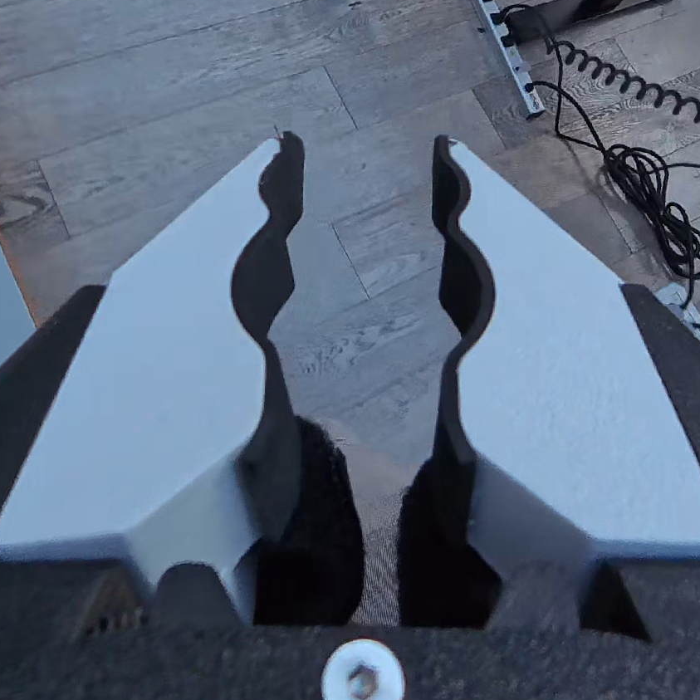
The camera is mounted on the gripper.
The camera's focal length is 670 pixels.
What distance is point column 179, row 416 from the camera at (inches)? roughly 3.1 in
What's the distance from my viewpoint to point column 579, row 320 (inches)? roughly 3.5 in
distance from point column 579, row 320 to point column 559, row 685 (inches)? roughly 1.8 in
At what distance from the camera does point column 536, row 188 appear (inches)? roughly 56.3 in
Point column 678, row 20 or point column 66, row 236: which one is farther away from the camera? point column 678, row 20
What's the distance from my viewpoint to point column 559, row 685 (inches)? roughly 2.2 in
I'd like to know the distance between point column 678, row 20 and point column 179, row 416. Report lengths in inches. roughly 78.2 in
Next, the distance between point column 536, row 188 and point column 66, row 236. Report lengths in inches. roughly 38.0 in
